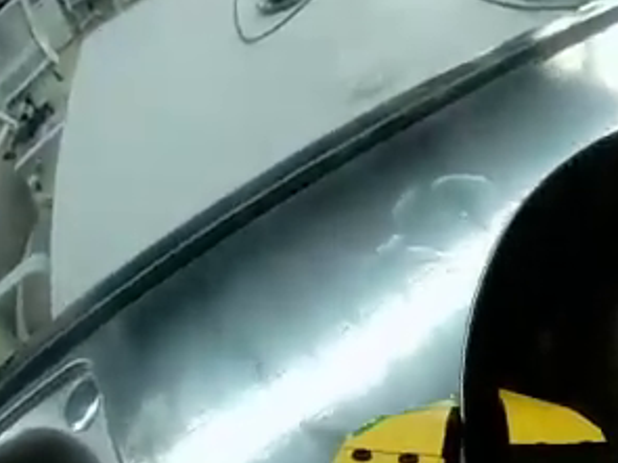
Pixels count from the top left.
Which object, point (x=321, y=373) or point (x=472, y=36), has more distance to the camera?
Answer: point (x=472, y=36)
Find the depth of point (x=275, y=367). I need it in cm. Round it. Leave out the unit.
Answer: 22
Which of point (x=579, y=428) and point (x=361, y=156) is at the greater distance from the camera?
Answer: point (x=361, y=156)
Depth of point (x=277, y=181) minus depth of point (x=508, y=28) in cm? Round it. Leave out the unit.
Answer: -13
